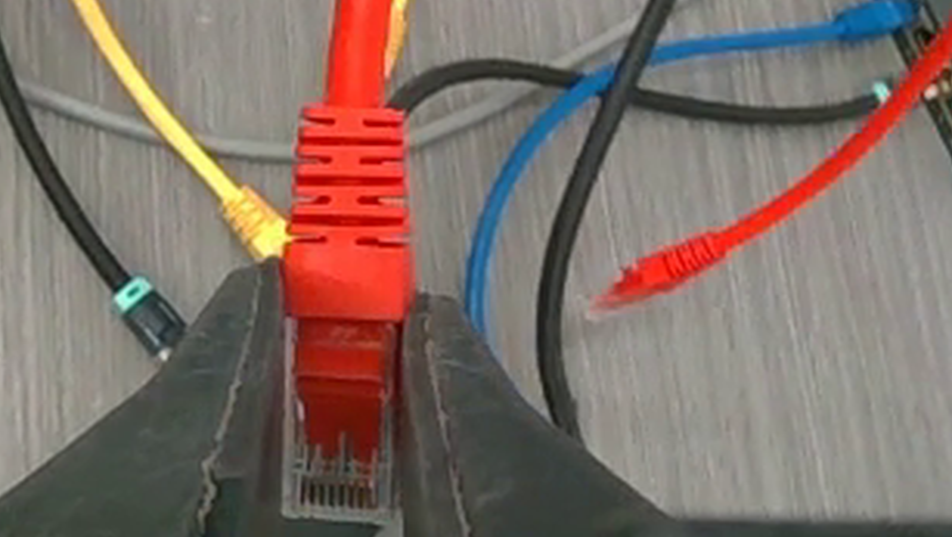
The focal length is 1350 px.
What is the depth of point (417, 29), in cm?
46.0
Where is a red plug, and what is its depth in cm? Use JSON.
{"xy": [351, 187], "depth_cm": 13.7}
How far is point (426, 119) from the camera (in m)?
0.45
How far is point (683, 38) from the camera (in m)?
0.49
